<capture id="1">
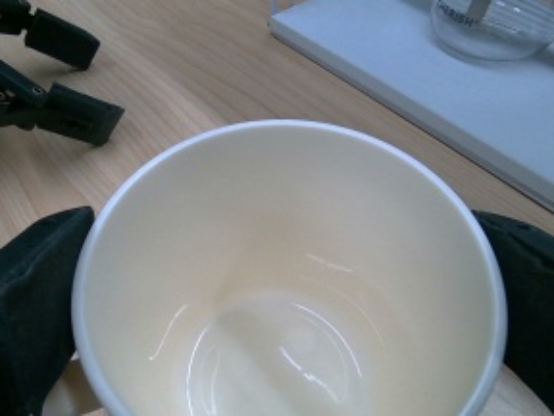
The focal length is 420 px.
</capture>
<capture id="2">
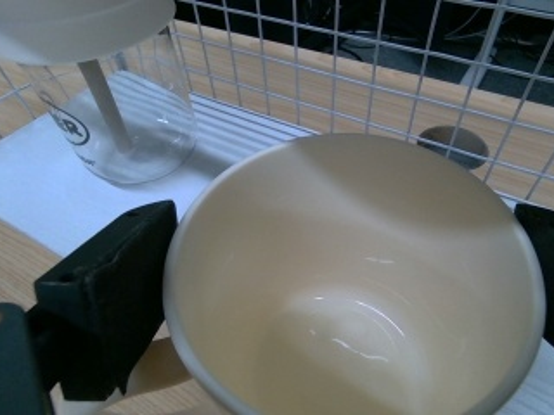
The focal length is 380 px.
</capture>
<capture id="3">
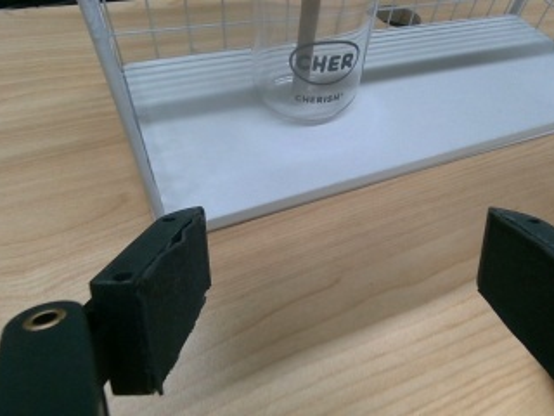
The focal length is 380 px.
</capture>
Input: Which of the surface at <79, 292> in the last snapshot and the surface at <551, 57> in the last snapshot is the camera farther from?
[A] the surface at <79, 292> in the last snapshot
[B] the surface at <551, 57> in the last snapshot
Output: [B]
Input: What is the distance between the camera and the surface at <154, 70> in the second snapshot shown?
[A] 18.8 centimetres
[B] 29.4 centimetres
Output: [A]
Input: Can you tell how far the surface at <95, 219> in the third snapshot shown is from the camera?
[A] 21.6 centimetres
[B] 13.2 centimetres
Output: [A]
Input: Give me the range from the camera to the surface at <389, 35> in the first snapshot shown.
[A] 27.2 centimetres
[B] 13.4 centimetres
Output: [A]
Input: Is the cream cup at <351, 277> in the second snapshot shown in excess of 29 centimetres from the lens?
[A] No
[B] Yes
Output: [A]
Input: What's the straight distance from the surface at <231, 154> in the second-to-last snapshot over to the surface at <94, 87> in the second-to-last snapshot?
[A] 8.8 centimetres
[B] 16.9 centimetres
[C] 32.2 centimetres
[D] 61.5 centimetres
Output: [A]
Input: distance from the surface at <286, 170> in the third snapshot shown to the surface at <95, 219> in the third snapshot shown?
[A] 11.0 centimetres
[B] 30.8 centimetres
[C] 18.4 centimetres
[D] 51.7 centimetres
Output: [A]
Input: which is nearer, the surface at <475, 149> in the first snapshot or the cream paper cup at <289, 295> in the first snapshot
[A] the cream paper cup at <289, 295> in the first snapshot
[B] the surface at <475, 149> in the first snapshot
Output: [A]
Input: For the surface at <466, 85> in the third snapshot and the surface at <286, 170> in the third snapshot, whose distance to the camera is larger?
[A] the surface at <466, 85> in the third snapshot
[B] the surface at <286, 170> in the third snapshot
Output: [A]
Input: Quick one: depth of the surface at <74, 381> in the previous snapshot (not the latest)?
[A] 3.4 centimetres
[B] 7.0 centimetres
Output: [B]
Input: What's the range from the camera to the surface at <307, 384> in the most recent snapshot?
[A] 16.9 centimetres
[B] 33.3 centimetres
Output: [A]
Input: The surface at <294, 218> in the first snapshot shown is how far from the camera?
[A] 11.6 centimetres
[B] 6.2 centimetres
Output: [A]
